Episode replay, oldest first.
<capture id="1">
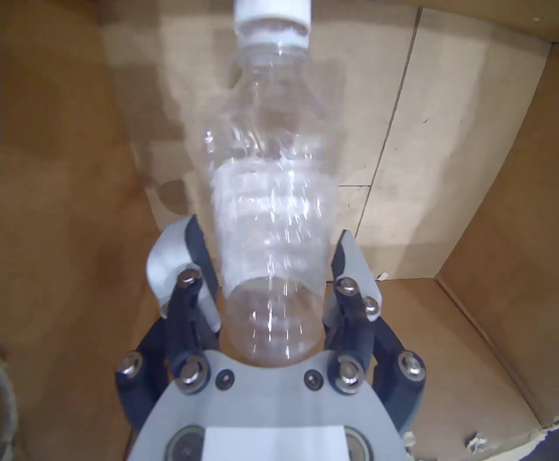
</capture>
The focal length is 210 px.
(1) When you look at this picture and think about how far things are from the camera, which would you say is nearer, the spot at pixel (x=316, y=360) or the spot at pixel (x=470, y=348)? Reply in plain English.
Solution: The spot at pixel (x=316, y=360) is closer to the camera.
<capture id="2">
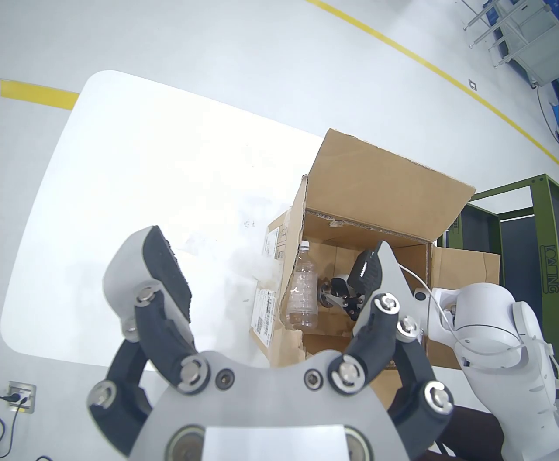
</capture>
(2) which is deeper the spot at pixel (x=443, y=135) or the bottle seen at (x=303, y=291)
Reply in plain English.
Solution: The spot at pixel (x=443, y=135) is further.
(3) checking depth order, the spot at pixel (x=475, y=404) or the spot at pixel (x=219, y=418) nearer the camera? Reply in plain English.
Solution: The spot at pixel (x=219, y=418) is closer.
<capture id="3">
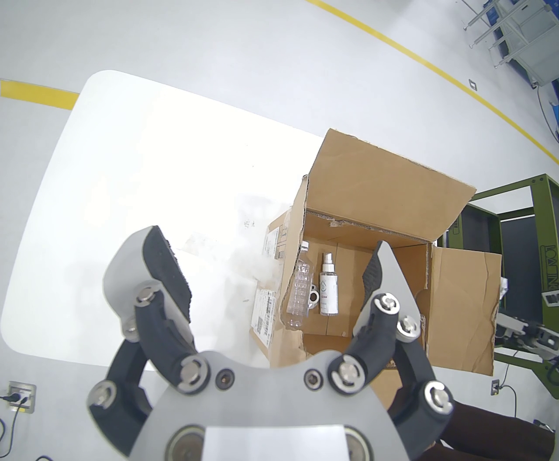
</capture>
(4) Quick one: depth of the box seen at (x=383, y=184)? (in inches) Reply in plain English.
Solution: I'd estimate 12.6 in.
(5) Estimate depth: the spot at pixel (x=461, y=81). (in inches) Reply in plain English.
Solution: 77.2 in, roughly.
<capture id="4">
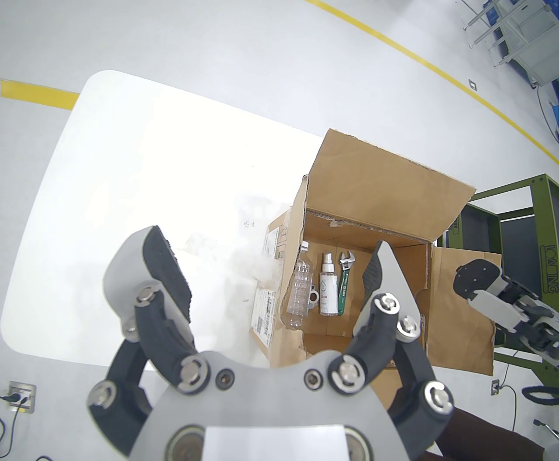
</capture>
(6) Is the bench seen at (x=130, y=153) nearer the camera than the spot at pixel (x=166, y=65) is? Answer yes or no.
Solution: Yes.
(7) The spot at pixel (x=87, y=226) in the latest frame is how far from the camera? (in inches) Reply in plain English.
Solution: 14.9 in from the camera.
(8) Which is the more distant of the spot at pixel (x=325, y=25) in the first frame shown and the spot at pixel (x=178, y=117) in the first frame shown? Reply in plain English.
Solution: The more distant is the spot at pixel (x=178, y=117) in the first frame shown.
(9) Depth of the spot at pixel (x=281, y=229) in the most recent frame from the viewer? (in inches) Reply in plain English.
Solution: The depth is 14.0 in.
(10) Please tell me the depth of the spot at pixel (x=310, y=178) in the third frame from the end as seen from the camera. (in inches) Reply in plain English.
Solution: The spot at pixel (x=310, y=178) in the third frame from the end sits about 12.1 in away.
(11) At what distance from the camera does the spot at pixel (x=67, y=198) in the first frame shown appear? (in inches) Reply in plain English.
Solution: 3.4 in or so.
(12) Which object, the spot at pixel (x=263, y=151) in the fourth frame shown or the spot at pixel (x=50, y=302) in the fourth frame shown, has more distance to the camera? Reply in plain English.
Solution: I'd go with the spot at pixel (x=263, y=151) in the fourth frame shown.
